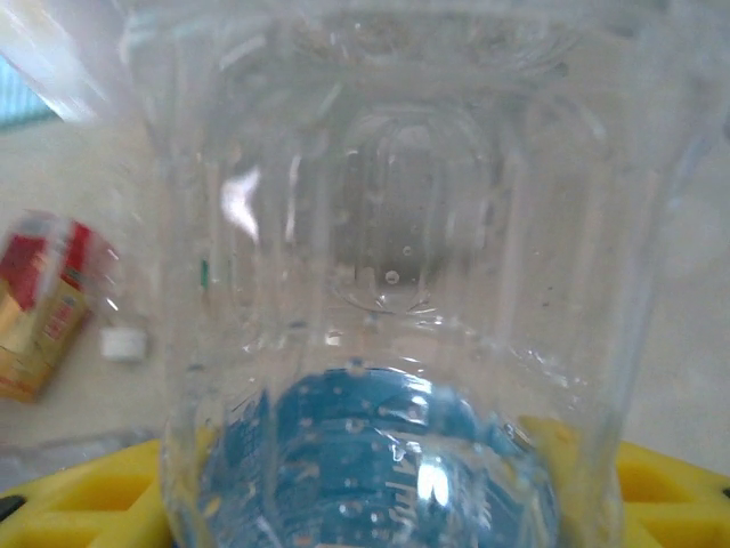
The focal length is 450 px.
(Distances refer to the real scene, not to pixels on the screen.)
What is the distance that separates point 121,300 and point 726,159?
0.49m

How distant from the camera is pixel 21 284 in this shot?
0.32 metres

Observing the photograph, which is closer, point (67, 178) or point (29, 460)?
point (29, 460)

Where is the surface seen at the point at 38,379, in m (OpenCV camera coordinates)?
(-0.240, 0.078, 0.331)

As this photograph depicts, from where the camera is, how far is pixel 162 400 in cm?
33.4

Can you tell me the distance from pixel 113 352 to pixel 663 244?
1.364 ft

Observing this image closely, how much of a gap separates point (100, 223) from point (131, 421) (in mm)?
201

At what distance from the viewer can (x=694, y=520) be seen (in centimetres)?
5.7

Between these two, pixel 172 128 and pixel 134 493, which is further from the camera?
pixel 172 128

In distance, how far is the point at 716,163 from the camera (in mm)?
357

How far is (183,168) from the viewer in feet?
1.59

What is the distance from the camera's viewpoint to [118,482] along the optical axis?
0.07 metres

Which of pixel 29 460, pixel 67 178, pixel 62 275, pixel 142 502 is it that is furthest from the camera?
pixel 67 178

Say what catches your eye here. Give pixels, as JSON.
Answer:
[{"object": "clear plastic bottle", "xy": [388, 284]}]

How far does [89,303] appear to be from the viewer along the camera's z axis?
1.206 ft

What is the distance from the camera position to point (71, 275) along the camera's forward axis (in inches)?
13.65

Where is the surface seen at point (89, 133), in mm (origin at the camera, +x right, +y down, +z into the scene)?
(-297, -156, 488)

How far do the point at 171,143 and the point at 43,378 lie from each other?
269 mm
